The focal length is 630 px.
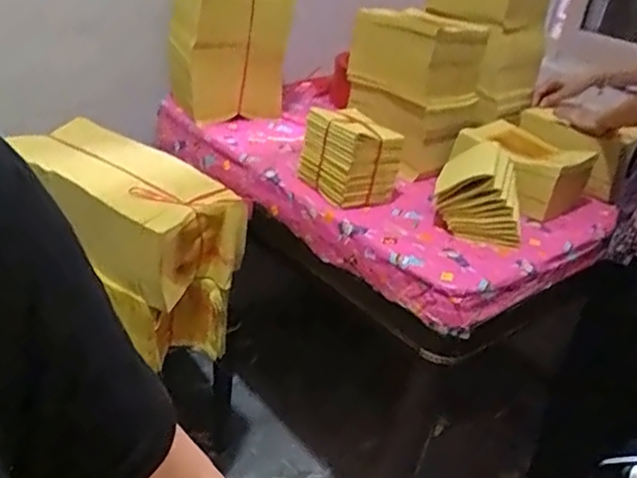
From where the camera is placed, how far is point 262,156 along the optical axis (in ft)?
4.579

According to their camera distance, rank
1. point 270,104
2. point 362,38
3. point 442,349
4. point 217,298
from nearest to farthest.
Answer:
point 442,349, point 217,298, point 362,38, point 270,104

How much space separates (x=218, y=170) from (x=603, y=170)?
819 mm

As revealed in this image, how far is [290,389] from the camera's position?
202.9 centimetres

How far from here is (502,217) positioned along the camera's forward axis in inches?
43.98

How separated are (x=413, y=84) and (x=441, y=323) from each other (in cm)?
52.8

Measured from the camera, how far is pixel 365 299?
1.145m

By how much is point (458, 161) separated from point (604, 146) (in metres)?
0.290

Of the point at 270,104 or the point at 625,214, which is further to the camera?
the point at 270,104

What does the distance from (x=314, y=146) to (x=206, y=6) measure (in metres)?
0.431

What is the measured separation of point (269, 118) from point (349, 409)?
2.975 ft

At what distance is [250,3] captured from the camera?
141.1 centimetres

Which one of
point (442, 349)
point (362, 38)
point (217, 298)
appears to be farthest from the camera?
point (362, 38)

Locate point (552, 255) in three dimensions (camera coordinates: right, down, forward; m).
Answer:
(0.446, 0.031, 1.217)

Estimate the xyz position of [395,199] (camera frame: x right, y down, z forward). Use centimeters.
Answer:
(16.0, -8.3, 131.6)

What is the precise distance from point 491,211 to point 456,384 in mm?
975

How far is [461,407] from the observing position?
1.698m

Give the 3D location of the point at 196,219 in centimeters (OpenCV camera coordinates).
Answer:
(-22.4, -3.5, 115.8)

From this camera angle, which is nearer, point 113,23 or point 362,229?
point 362,229

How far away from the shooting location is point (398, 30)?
1.338m

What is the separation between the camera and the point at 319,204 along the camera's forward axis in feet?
3.976

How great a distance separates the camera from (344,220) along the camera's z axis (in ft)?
3.794

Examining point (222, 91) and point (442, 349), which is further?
point (222, 91)
